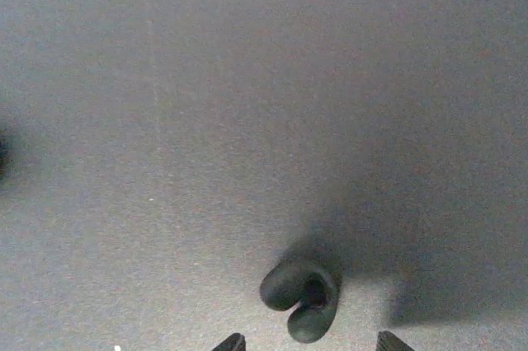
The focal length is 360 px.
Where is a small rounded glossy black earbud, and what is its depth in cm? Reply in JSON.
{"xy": [301, 284], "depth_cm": 12.0}
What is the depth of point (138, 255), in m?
0.138
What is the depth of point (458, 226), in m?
0.115
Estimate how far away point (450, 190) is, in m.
0.116
